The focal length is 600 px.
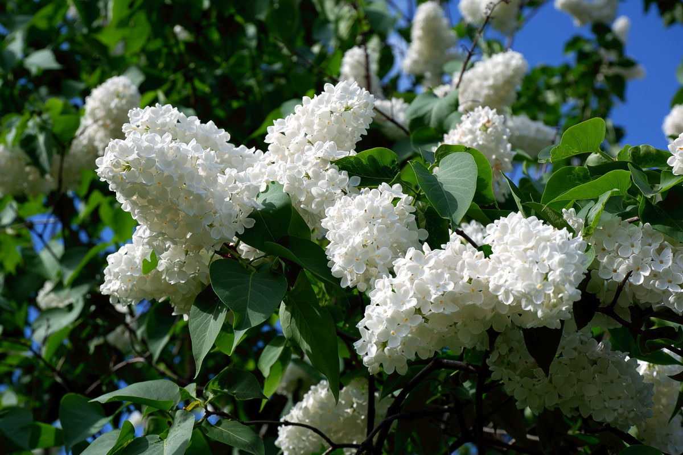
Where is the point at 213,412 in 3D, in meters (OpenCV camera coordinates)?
(-0.30, 0.43, 1.38)

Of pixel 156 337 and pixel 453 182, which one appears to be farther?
pixel 156 337

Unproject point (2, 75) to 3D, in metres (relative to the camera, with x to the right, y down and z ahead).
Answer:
(-1.91, -0.86, 3.36)

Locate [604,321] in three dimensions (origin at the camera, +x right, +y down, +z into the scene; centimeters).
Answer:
(53, 19, 121)

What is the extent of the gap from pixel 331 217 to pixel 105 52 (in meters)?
2.72

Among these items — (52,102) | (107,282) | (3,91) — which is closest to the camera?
(107,282)

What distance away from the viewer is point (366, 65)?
2736 mm

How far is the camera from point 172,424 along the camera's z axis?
134cm

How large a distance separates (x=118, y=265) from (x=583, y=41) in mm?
4939

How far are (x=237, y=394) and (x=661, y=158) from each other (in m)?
1.10

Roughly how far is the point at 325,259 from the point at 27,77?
321 centimetres

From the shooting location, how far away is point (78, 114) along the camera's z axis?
3.08 meters

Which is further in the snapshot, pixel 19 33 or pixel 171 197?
pixel 19 33

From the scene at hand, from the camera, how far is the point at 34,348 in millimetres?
3238

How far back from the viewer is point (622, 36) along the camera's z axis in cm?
664

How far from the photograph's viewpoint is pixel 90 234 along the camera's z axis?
3.95 meters

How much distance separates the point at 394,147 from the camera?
7.91 ft

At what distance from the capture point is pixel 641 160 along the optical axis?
1351 mm

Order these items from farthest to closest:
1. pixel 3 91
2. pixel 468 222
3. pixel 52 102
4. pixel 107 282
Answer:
pixel 3 91, pixel 52 102, pixel 468 222, pixel 107 282

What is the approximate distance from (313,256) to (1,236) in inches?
110

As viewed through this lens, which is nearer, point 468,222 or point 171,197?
point 171,197

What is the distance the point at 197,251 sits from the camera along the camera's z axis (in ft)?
4.17

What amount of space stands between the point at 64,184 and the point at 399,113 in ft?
5.89
